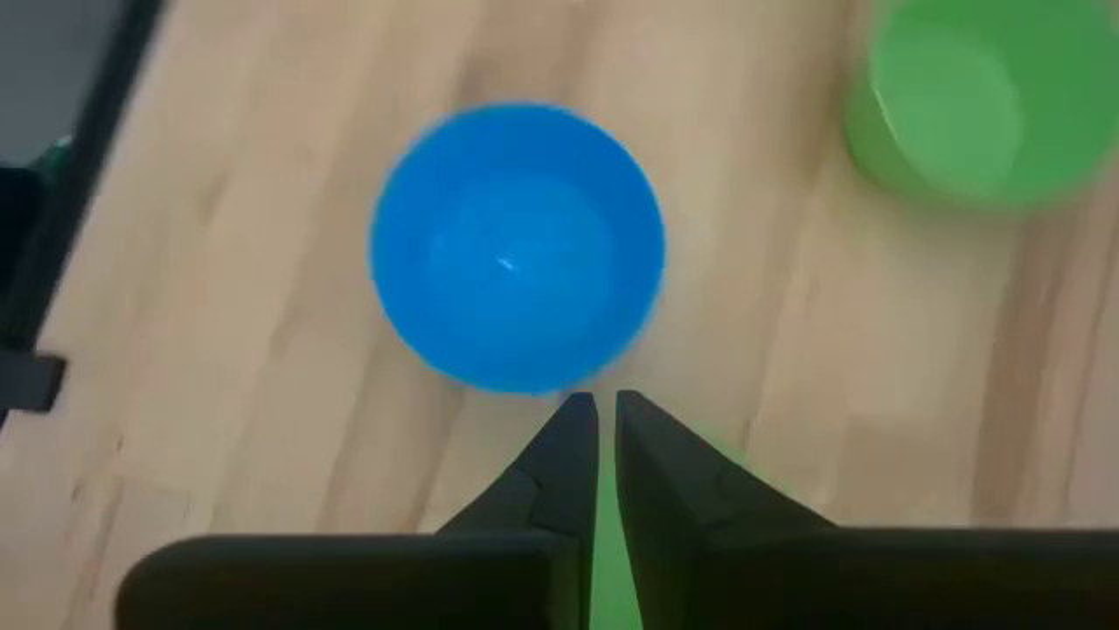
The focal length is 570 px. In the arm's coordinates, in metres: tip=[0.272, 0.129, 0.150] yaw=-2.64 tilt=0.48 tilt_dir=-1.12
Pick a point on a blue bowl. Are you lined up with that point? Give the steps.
Blue bowl: at (518, 235)
Going straight down, the gripper lands at: (568, 399)
Error right in the image ≈ -0.025 m
Error up in the image ≈ 0.077 m
Image right, in the arm's axes = (cos(yaw), sin(yaw)) = (cos(-2.64), sin(-2.64)) = (-0.877, -0.481)
Image up, in the arm's axes = (-sin(yaw), cos(yaw)) = (0.481, -0.877)
Move = error right × image right + error up × image up = -0.025 × (-0.877, -0.481) + 0.077 × (0.481, -0.877) = (0.059, -0.056) m
New position = tip + move = (0.272, 0.129) + (0.059, -0.056) = (0.331, 0.073) m
Distance to move = √(0.059² + (-0.056)²) = 0.081 m
Lined up (within 0.02 m)? 0.081 ≥ 0.02, so no
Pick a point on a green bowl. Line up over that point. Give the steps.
Green bowl: at (985, 98)
Going straight down, the gripper lands at: (568, 399)
Error right in the image ≈ 0.213 m
Error up in the image ≈ 0.152 m
Image right, in the arm's axes = (cos(yaw), sin(yaw)) = (cos(-2.64), sin(-2.64)) = (-0.877, -0.481)
Image up, in the arm's axes = (-sin(yaw), cos(yaw)) = (0.481, -0.877)
Move = error right × image right + error up × image up = 0.213 × (-0.877, -0.481) + 0.152 × (0.481, -0.877) = (-0.114, -0.236) m
New position = tip + move = (0.272, 0.129) + (-0.114, -0.236) = (0.158, -0.107) m
Distance to move = √((-0.114)² + (-0.236)²) = 0.262 m
Lined up to begin with (within 0.02 m)? 0.262 ≥ 0.02, so no
